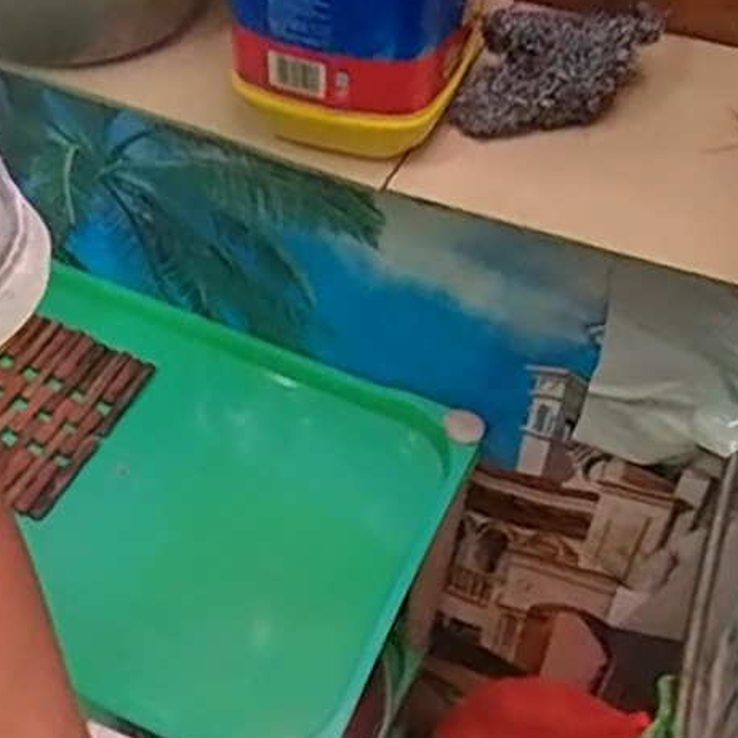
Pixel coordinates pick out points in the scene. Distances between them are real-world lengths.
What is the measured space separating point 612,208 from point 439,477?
29.7cm

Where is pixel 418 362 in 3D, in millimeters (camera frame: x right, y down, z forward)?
(37, -5, 804)

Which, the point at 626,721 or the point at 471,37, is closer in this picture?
the point at 471,37

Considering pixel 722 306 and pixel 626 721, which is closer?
pixel 722 306

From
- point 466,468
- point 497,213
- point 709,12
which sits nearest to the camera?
point 497,213

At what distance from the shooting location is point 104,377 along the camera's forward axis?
2.757 ft

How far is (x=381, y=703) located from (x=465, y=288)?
0.489 metres

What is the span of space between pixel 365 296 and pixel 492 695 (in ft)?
1.201

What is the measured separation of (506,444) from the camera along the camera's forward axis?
83.0cm

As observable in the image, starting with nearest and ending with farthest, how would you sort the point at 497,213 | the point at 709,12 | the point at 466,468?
the point at 497,213
the point at 709,12
the point at 466,468

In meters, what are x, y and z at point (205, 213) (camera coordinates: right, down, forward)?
(-0.119, -0.113, 0.773)

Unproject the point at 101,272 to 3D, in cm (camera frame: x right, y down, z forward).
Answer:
(-22.0, -7.9, 87.8)

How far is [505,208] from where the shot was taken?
608 mm

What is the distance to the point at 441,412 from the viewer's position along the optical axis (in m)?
0.812

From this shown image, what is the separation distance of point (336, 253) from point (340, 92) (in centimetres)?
16.7

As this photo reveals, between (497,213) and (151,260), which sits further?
(151,260)

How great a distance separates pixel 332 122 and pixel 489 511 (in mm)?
403

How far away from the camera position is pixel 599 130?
0.673 metres

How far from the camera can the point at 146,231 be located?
0.822 meters

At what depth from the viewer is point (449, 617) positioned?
3.406 ft

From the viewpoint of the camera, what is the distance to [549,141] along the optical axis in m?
0.652

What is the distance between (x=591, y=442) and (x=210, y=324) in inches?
12.52

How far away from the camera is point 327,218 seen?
71.9 cm
